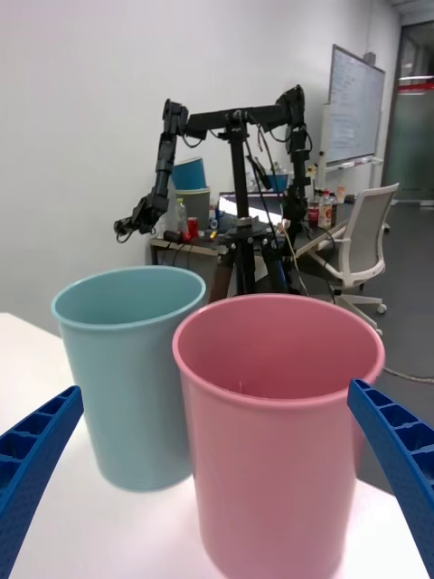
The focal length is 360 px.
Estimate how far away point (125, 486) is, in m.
0.409
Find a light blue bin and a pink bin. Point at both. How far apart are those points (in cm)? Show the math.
Light blue bin: pixel (126, 380), depth: about 34.2 cm
Pink bin: pixel (272, 451), depth: about 23.1 cm
Difference in the image plane: about 12.4 cm
Depth difference = 34.2 - 23.1 = 11.1 cm
Total distance = sqrt(difference in the image plane^2 + depth difference^2) = sqrt(12.4^2 + 11.1^2) = 16.6 cm
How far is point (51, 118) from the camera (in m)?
1.403
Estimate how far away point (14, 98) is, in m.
1.282
